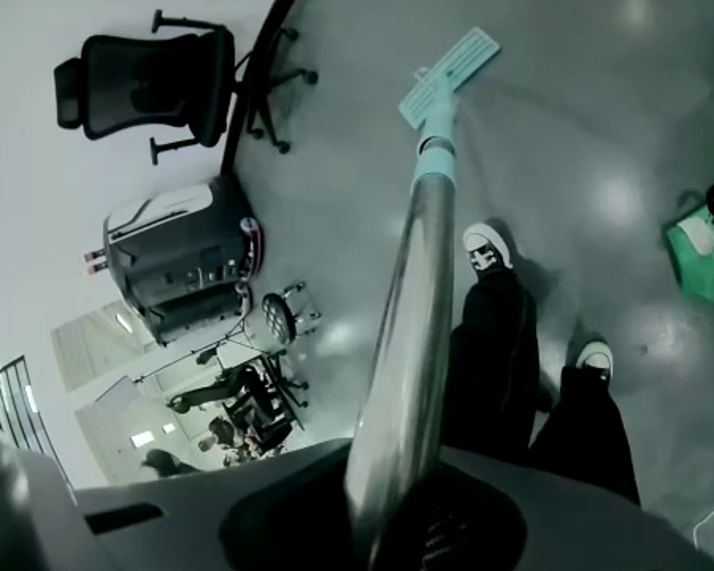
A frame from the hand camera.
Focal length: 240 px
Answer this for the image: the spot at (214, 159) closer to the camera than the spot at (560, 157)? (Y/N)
N
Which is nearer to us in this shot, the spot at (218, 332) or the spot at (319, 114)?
the spot at (319, 114)
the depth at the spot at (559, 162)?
448 mm
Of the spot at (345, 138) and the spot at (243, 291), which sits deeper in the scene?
the spot at (243, 291)
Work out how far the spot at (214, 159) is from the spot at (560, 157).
2139 mm
